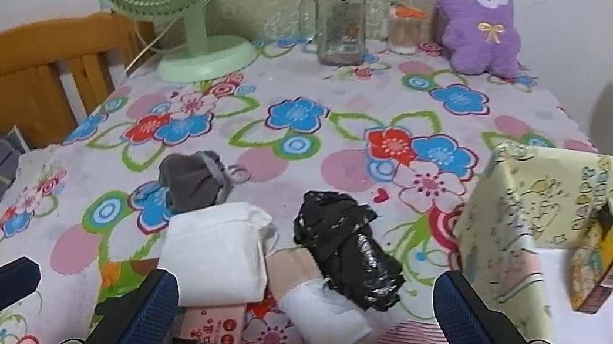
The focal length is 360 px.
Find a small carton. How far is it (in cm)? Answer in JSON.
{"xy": [609, 247], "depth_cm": 16.1}
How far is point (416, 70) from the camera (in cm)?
52.0
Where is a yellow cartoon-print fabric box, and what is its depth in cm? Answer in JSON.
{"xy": [534, 197], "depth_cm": 20.7}
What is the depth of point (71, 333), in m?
0.211
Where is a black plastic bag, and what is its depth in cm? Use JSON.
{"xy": [332, 226], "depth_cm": 24.4}
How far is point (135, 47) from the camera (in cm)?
64.0
